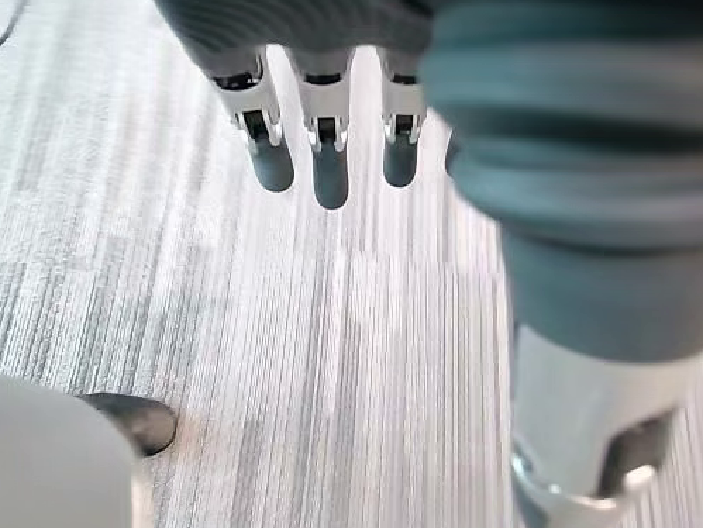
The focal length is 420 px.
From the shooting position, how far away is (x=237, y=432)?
522 mm

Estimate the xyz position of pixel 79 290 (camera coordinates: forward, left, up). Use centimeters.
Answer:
(49.7, 32.1, -3.2)

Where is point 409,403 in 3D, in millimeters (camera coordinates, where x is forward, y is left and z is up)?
(610, -82, -200)

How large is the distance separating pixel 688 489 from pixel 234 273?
2.897 feet

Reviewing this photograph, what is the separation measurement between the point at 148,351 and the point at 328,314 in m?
0.232

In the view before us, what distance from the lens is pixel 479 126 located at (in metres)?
0.053

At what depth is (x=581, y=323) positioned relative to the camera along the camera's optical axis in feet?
0.203

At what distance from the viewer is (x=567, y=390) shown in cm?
6.8

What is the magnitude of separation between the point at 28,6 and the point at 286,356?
56.2 centimetres

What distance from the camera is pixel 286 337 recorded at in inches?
22.36

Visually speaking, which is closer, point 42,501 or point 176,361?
point 42,501

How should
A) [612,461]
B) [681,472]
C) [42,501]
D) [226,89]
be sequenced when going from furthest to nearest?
[681,472] > [42,501] > [226,89] > [612,461]

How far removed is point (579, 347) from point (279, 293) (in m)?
0.531

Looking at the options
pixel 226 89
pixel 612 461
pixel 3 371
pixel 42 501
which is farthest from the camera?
pixel 3 371

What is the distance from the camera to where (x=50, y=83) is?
1.738 feet

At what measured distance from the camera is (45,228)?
0.498 metres

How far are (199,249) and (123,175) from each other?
0.133 m

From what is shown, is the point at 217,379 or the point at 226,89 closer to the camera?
the point at 226,89

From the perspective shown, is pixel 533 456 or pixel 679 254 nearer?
pixel 679 254

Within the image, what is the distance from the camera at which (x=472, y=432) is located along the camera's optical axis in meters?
0.636

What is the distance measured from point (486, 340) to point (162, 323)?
1.577 ft

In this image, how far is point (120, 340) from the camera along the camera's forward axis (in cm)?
50.0

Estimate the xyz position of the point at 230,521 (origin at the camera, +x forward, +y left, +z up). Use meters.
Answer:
(0.499, 0.143, -0.303)
